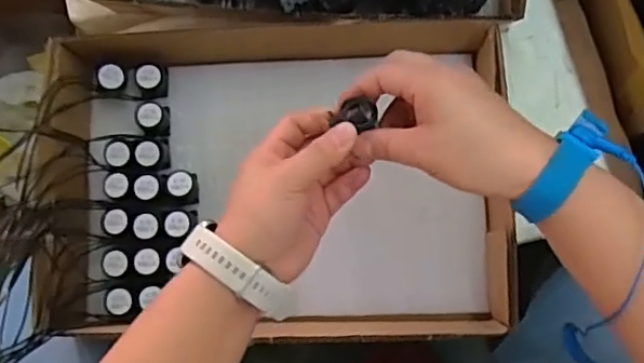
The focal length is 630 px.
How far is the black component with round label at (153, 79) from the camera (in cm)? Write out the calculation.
Opposite edges: (150, 63), (150, 99)
Physical span ~ 3.1 cm
Apparent span = 99 - 63 = 36 px
Depth = focal length * physical span / apparent span = 630 * 3.1 / 36 = 54.2 cm
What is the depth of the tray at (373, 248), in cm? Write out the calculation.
Opposite edges: (33, 264), (515, 254)
Physical span ~ 40.0 cm
Apparent span = sqrt((515 - 33)**2 + (264 - 254)**2) = 482 px
Depth = focal length * physical span / apparent span = 630 * 40.0 / 482 = 52.3 cm
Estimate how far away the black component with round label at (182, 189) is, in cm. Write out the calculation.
Opposite edges: (161, 187), (198, 187)
Physical span ~ 3.1 cm
Apparent span = 198 - 161 = 37 px
Depth = focal length * physical span / apparent span = 630 * 3.1 / 37 = 52.8 cm
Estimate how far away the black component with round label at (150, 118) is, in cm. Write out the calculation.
Opposite edges: (134, 118), (169, 118)
Physical span ~ 3.0 cm
Apparent span = 169 - 134 = 35 px
Depth = focal length * physical span / apparent span = 630 * 3.0 / 35 = 54.0 cm
